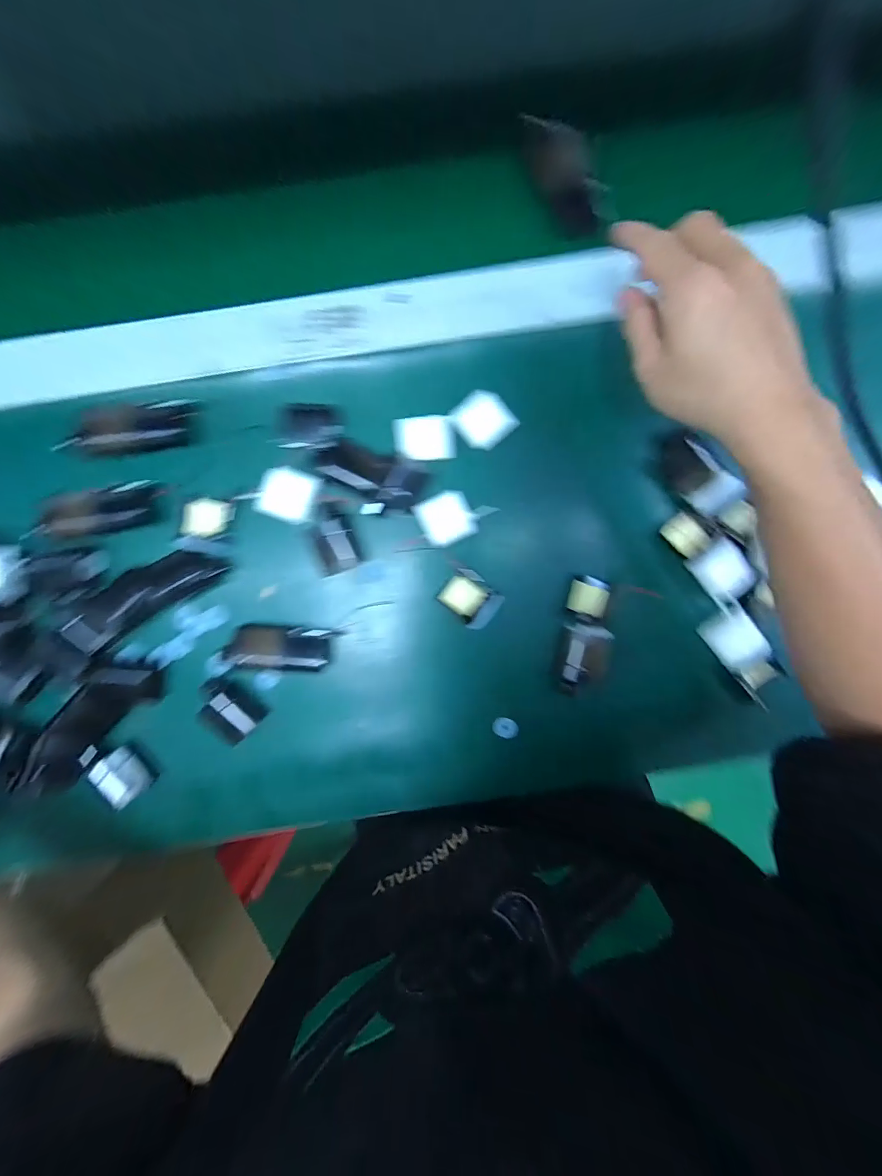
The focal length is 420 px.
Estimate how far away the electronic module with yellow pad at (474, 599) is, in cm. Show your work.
Endpoints: (447, 580), (493, 618)
Physical span ≈ 5.0 cm
Apparent span = √((493 − 447)² + (618 − 580)²) = 60 px
Depth = focal length × physical span ÷ apparent span = 420 × 5.0 ÷ 60 = 35.0 cm
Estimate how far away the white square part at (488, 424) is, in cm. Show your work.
Endpoints: (463, 400), (501, 442)
Physical span ≈ 4.6 cm
Apparent span = √((501 − 463)² + (442 − 400)²) = 57 px
Depth = focal length × physical span ÷ apparent span = 420 × 4.6 ÷ 57 = 33.9 cm
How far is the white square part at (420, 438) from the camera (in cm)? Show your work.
Endpoints: (394, 438), (454, 438)
Physical span ≈ 4.9 cm
Apparent span = 454 − 394 = 60 px
Depth = focal length × physical span ÷ apparent span = 420 × 4.9 ÷ 60 = 34.3 cm
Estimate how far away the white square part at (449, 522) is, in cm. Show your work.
Endpoints: (421, 530), (470, 507)
Physical span ≈ 4.4 cm
Apparent span = √((470 − 421)² + (530 − 507)²) = 54 px
Depth = focal length × physical span ÷ apparent span = 420 × 4.4 ÷ 54 = 34.2 cm
